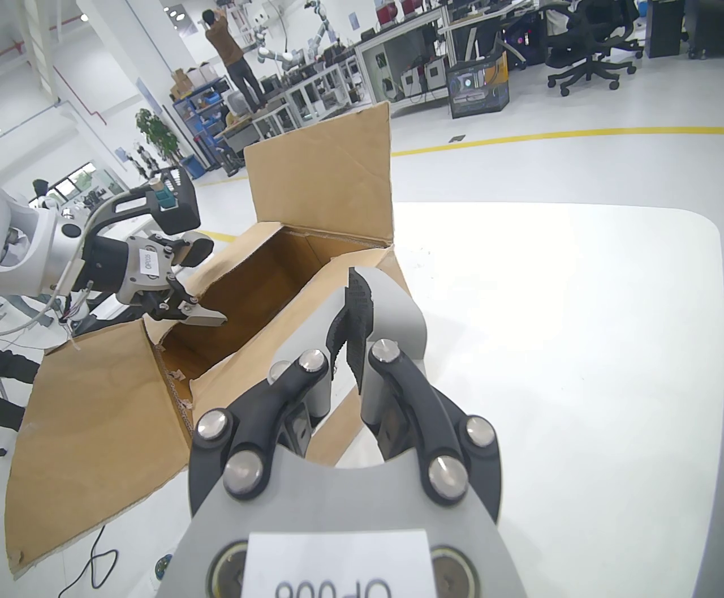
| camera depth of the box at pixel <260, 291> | 46.0 cm |
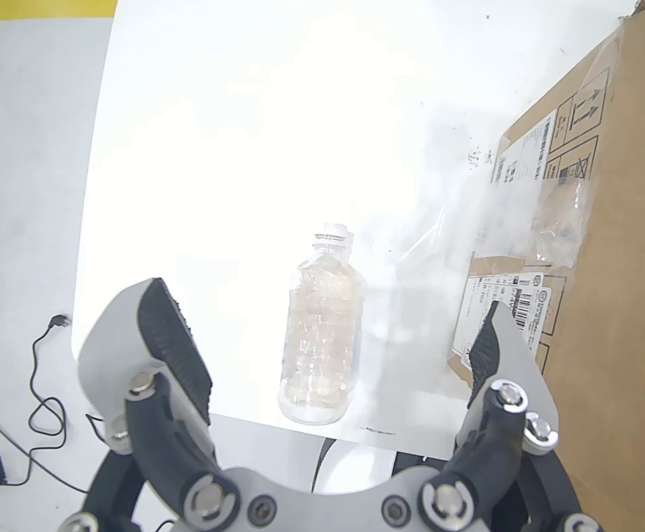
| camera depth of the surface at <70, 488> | 100.1 cm |
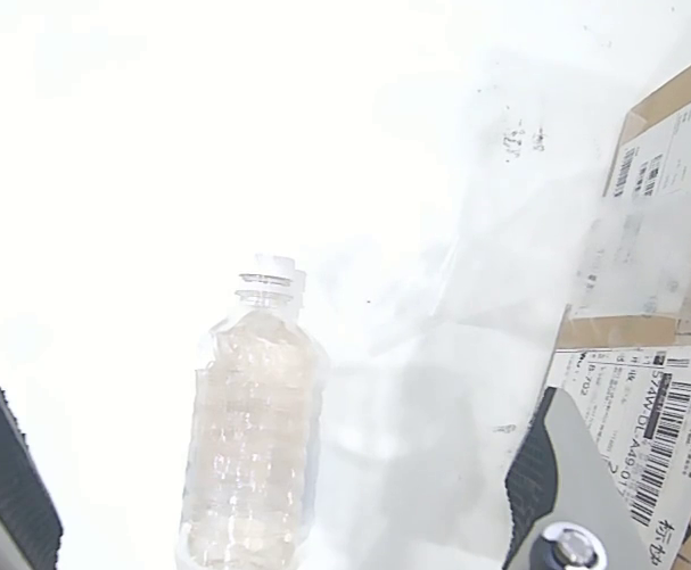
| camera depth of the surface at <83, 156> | 32.2 cm |
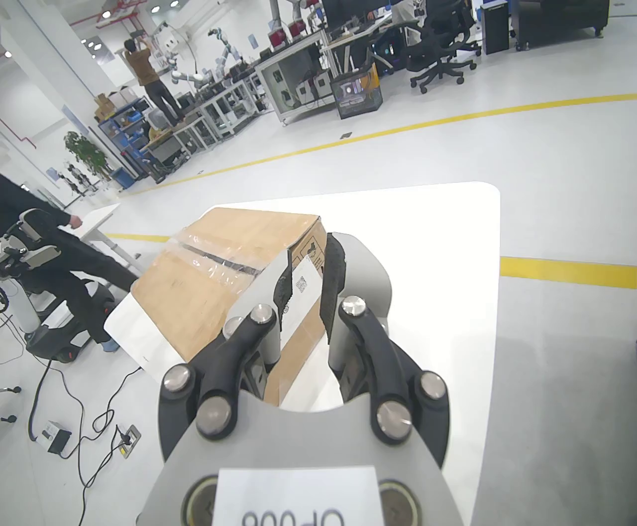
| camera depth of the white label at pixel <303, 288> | 33.4 cm |
